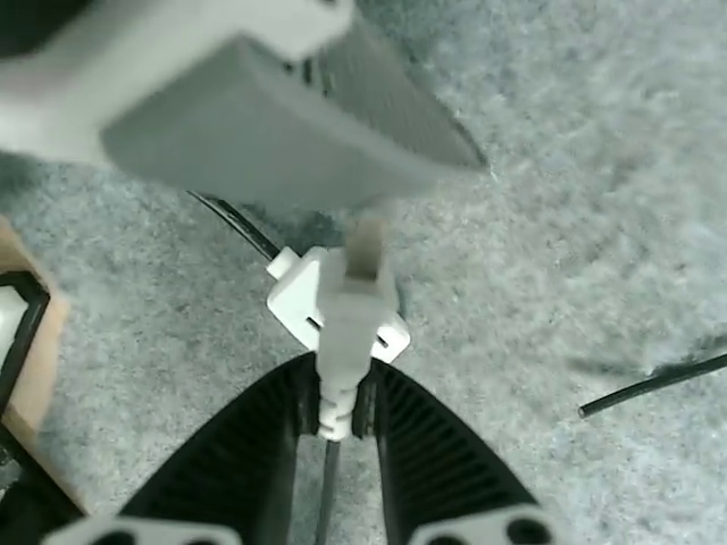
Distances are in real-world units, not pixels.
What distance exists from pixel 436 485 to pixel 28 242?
177 millimetres

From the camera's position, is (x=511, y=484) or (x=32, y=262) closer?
(x=511, y=484)

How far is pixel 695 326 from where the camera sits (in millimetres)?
208

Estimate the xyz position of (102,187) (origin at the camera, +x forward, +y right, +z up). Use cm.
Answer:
(18.5, -9.9, 3.1)

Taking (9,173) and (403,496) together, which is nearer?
(403,496)

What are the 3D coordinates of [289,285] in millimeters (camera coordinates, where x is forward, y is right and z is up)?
(181, -31, -4)

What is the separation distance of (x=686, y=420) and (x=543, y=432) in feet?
0.199

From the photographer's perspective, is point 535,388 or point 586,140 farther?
point 535,388

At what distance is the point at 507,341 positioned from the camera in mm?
205

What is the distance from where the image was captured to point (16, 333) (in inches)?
7.57

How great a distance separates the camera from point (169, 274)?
0.634 feet

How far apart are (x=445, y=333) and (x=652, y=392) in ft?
0.296

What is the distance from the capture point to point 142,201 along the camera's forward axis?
7.37 inches

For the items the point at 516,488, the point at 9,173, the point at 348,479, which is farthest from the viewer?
the point at 348,479

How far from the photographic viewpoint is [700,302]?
0.206 m

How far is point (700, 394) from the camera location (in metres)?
0.214

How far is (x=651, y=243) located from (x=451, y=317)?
0.269ft

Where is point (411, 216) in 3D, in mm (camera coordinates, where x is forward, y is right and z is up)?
(192, 13, 22)

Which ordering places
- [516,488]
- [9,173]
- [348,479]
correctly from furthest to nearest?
[348,479] → [9,173] → [516,488]

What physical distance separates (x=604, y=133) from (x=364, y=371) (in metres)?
0.137

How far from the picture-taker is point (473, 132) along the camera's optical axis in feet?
0.609

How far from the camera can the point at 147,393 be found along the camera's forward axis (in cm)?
20.3

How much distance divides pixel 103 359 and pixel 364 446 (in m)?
0.108
